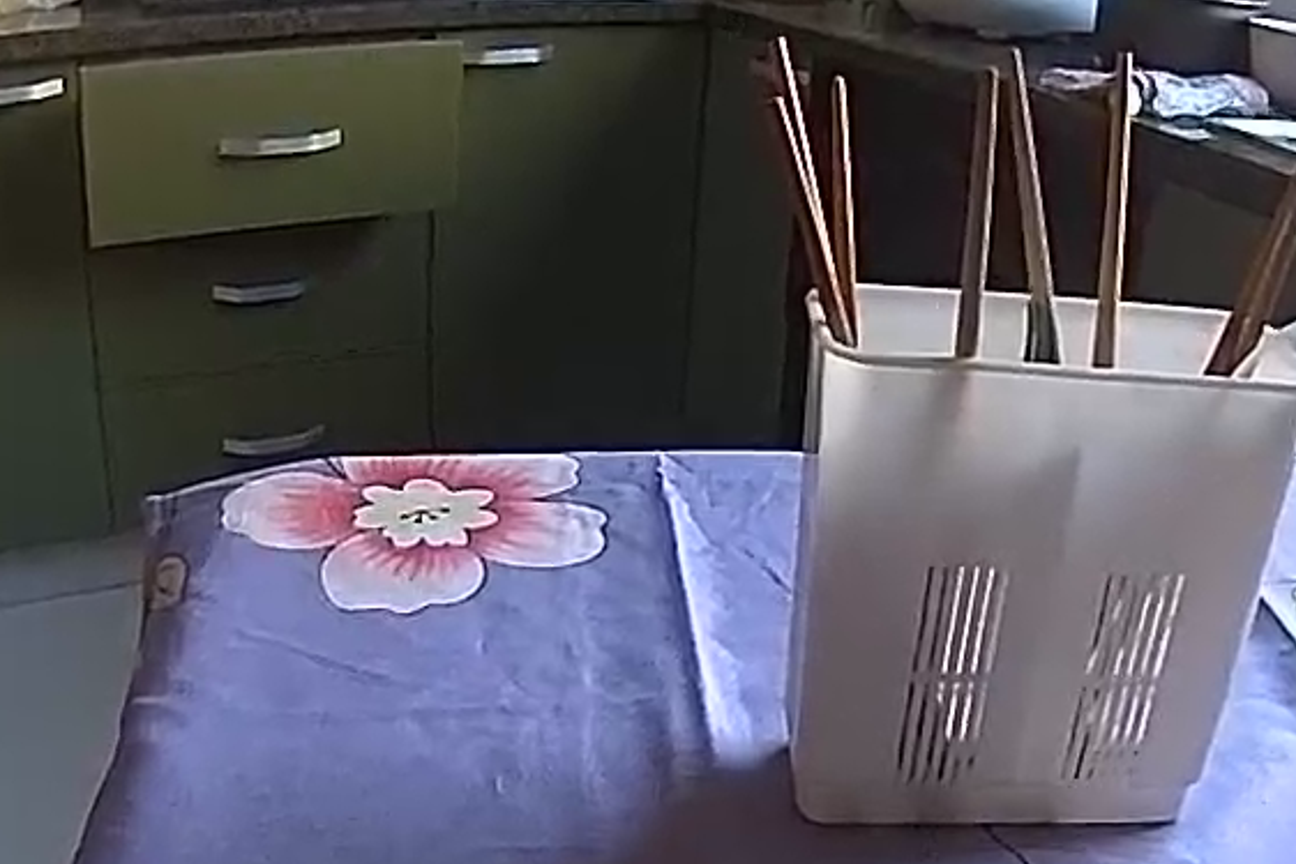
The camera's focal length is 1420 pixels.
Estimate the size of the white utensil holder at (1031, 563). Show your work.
True size ≈ 16.5 cm
Edges: (1036, 822), (1066, 300)
Size in pixels = √((1066 - 1036)² + (822 - 300)²) = 523 px
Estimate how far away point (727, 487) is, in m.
0.655
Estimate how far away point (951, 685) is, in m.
0.415
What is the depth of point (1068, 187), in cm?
131.8
